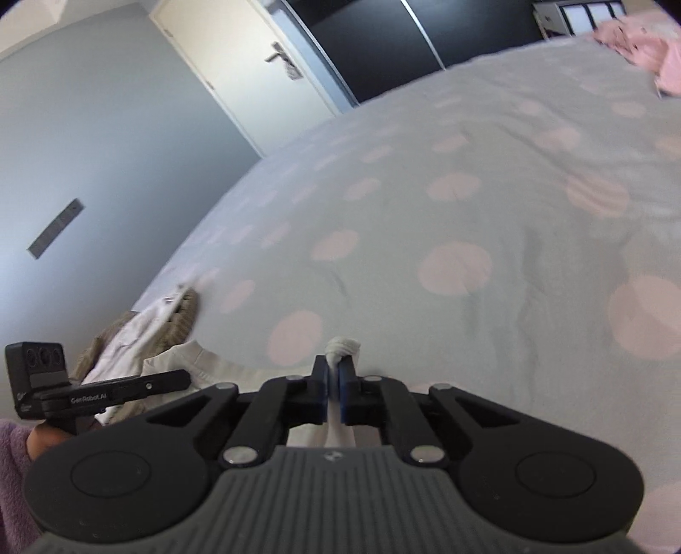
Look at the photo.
Give me the range from the camera to the point at <512, 44>. No need to be exact. Answer in a sentence. From the look of it, the point at <512, 44> is 128 centimeters from the camera.
Of the point at <400, 232> and the point at <175, 372>, which is a longer way from the camera? Answer in a sentence. Of the point at <400, 232> and the point at <175, 372>, the camera is farther from the point at <400, 232>.
The point at <423, 28> and the point at <195, 72>: which is further from the camera? Answer in a sentence. For the point at <423, 28> versus the point at <195, 72>, the deeper object is the point at <195, 72>.
Given 19 centimeters, is the point at <255, 305> nearer the camera than that? No.
Let me know the depth of the point at <388, 58>. No need to be exact. Answer in a sentence. Seen from the camera, the point at <388, 58> lies at a depth of 169 centimeters.
Calculate the distance from the point at <195, 72> to the point at <388, 58>. No need to be exact. Answer in a sentence. As the crow flies, the point at <195, 72> to the point at <388, 58> is 158 centimeters.
how far is it the point at <175, 372> to the point at <400, 232>
No need to be exact. Answer in a sentence. Going straight from the point at <175, 372> to the point at <400, 232> covers 28 centimeters.
